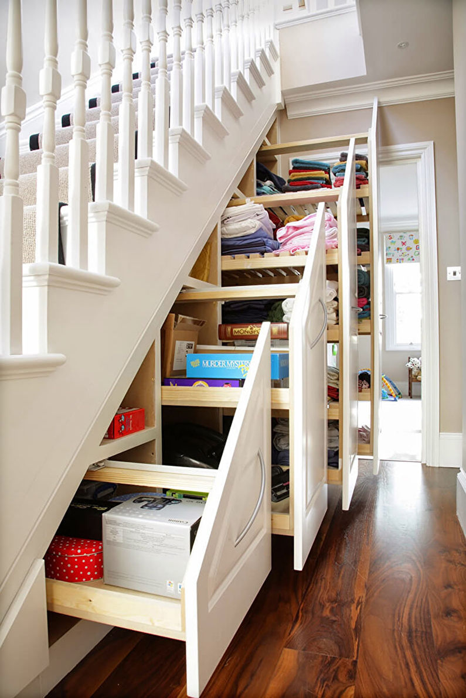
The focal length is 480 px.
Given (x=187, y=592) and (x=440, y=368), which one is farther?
(x=440, y=368)

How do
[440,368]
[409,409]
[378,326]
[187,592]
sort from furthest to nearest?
[409,409] → [440,368] → [378,326] → [187,592]

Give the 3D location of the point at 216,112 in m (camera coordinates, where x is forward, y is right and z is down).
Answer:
(1.87, -0.07, -0.93)

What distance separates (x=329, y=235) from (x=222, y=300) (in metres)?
0.57

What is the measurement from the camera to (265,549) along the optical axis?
1.23m

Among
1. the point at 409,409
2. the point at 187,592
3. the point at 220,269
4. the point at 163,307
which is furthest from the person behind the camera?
the point at 409,409

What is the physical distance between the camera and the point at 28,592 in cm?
89

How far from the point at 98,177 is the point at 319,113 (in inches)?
92.7

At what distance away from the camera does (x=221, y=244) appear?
2006 mm

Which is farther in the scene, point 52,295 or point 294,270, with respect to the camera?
point 294,270

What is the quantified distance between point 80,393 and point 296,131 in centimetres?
267

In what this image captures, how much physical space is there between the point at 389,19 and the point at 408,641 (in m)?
2.51

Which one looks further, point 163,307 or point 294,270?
point 294,270

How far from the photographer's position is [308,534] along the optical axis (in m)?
1.35

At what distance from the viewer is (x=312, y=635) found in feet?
3.68

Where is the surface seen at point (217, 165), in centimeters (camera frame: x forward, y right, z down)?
(188, -6, -72)

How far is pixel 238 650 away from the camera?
1.06 m

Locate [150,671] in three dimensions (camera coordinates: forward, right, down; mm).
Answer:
(998, -171, 672)

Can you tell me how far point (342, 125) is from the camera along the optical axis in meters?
3.03

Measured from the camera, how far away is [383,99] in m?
2.94

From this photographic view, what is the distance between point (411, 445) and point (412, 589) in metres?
2.25

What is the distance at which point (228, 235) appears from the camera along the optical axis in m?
1.98

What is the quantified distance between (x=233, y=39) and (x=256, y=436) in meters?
1.79
